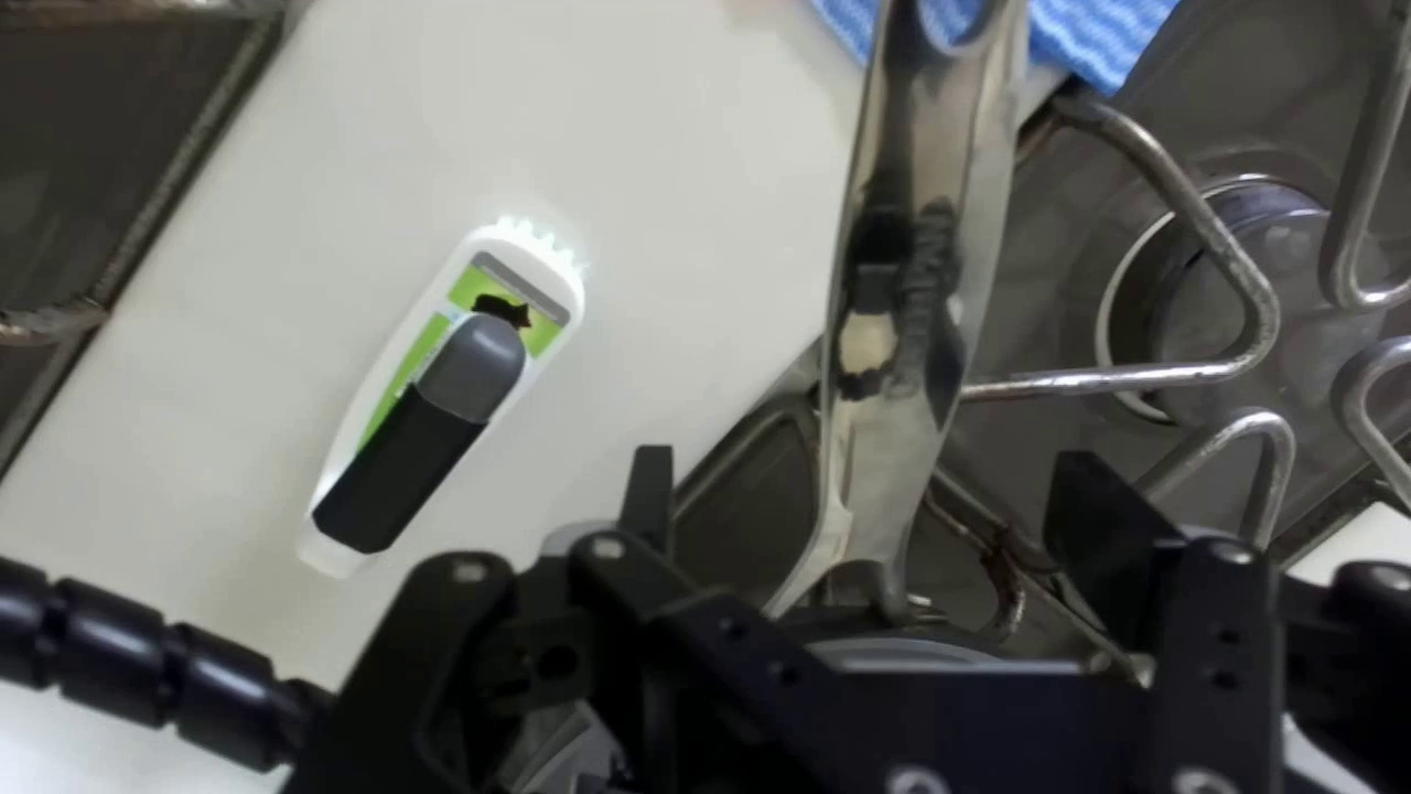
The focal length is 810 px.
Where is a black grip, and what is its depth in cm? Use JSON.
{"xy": [419, 442], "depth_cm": 19.5}
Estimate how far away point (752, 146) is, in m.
0.23
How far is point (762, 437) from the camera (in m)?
0.28
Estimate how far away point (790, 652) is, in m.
0.09
